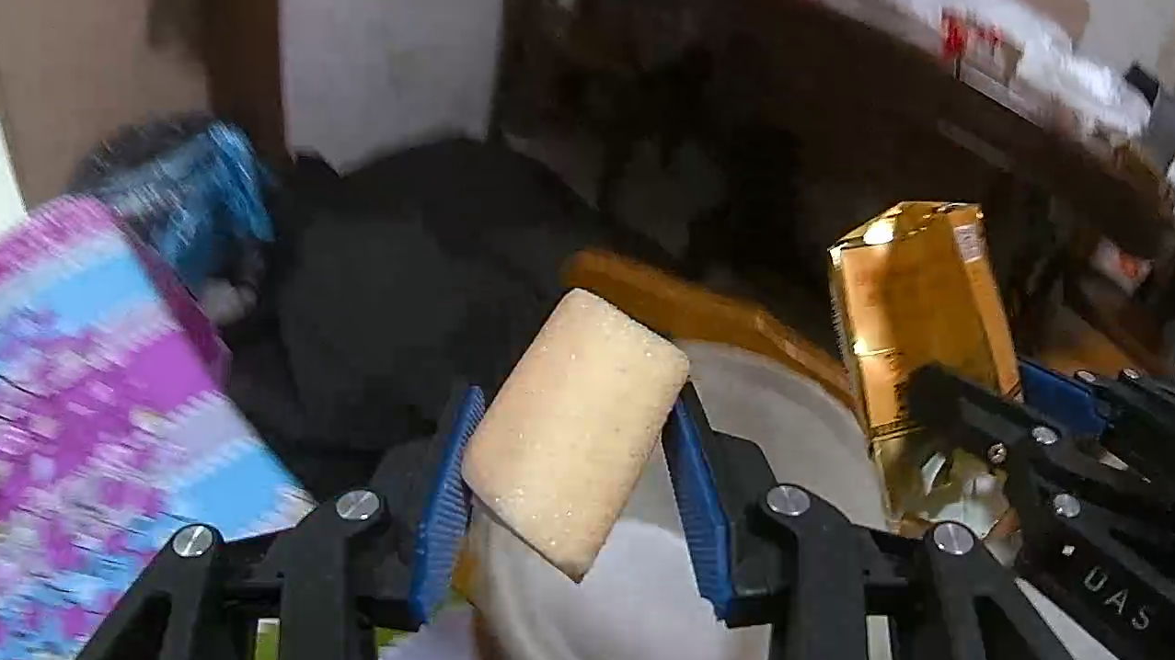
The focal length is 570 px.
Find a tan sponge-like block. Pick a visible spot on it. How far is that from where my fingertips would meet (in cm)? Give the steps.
Where the fingertips would meet: at (573, 407), depth ≈ 13.1 cm
Tan sponge-like block: at (575, 446), depth ≈ 9.4 cm
Ahead = object depth − fingertip depth = 9.4 − 13.1 = -3.7 cm
Right of the fingertips ≈ 0.0 cm
Down from the fingertips ≈ -0.3 cm
Straight-line distance = √(ahead² + right² + down²) = √((-3.7)² + 0.0² + (-0.3)²) = 3.7 cm
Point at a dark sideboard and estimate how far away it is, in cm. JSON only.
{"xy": [892, 96], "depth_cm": 53.5}
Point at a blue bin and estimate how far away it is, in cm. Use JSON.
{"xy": [202, 198], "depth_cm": 76.8}
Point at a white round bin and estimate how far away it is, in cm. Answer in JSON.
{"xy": [653, 657], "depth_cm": 34.4}
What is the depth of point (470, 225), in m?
1.064
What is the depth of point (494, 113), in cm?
158.0
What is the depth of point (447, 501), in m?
0.084
